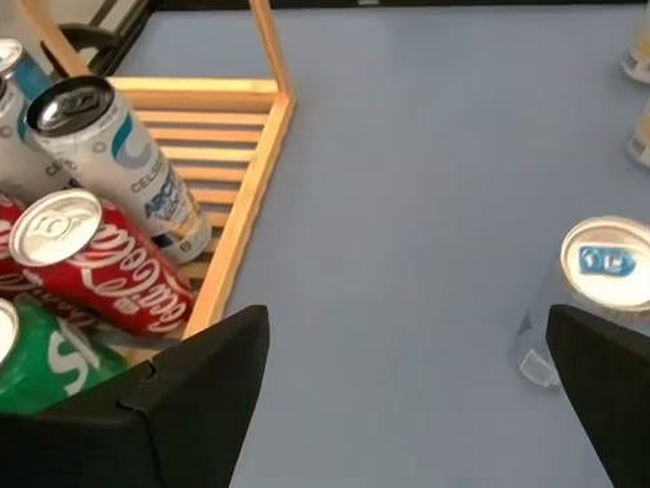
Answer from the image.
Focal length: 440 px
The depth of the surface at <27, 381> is 8.9 in.
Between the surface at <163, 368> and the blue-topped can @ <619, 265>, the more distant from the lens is the blue-topped can @ <619, 265>.
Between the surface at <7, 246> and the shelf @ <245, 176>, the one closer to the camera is the surface at <7, 246>.
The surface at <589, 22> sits 19.4 in from the camera.
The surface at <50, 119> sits 10.5 in from the camera.
